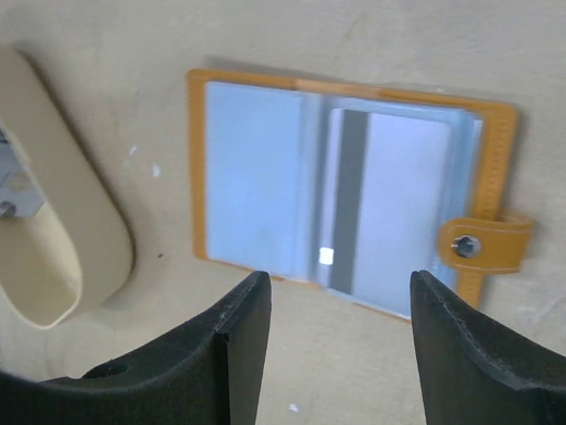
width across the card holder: 9.6 cm
